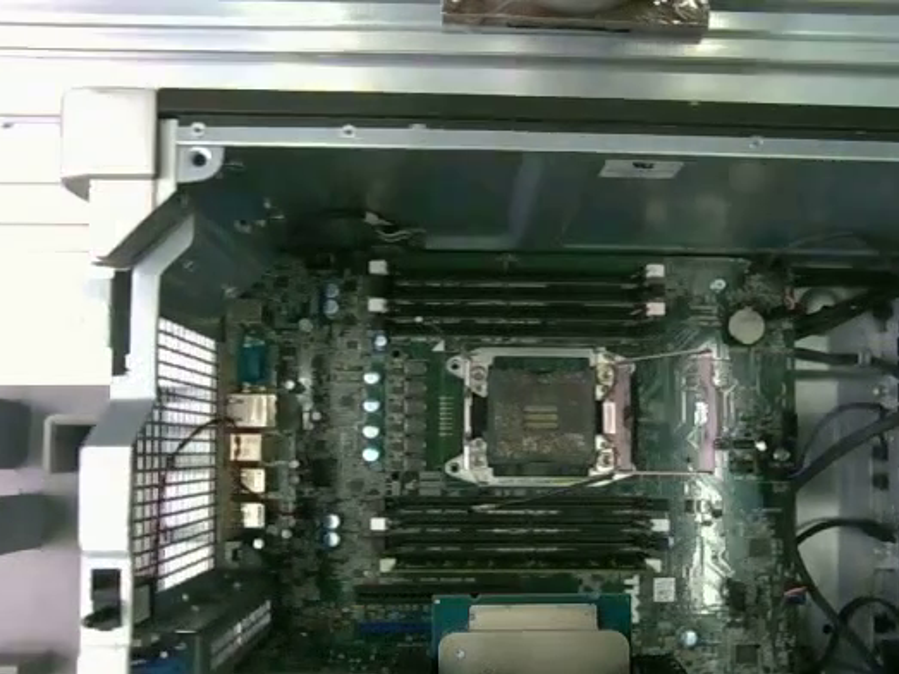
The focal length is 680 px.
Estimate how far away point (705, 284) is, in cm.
38.3
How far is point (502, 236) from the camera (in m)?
0.355
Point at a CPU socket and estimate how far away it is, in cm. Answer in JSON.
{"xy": [547, 408], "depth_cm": 37.5}
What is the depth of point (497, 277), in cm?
37.8
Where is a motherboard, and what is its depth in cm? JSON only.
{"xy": [463, 425], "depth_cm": 37.4}
